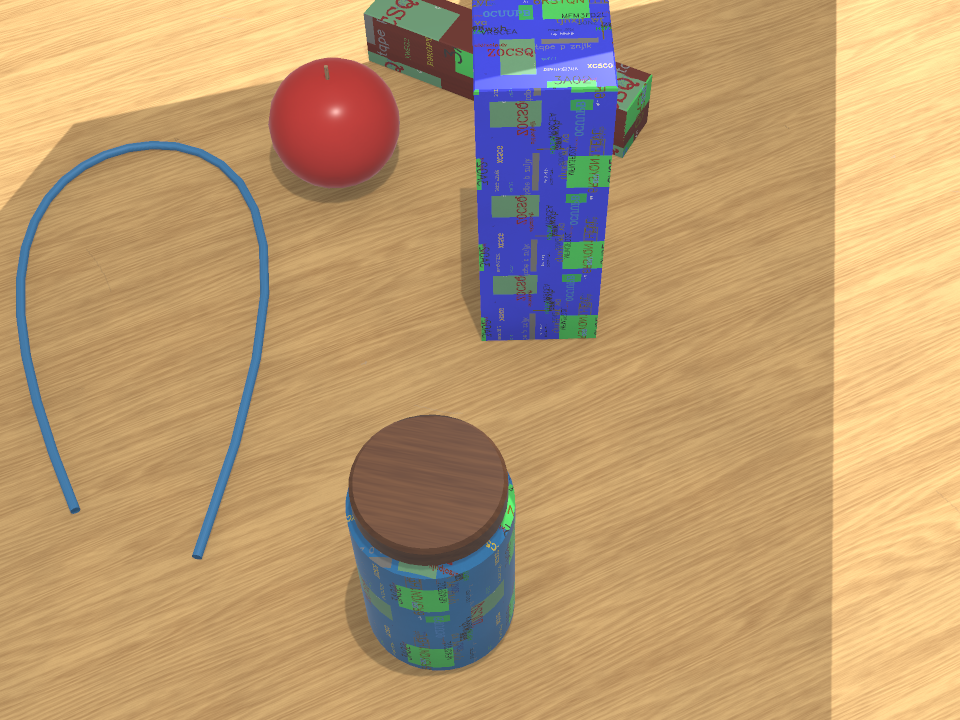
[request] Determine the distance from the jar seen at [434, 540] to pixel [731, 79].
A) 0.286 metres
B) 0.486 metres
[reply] B
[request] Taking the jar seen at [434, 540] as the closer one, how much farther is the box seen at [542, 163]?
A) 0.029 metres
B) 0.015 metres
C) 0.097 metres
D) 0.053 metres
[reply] C
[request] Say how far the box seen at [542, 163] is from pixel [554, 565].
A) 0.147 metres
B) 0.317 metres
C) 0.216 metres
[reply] C
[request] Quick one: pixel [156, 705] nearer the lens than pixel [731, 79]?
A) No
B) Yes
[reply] B
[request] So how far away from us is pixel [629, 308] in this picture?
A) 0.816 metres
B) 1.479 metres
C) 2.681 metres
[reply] A
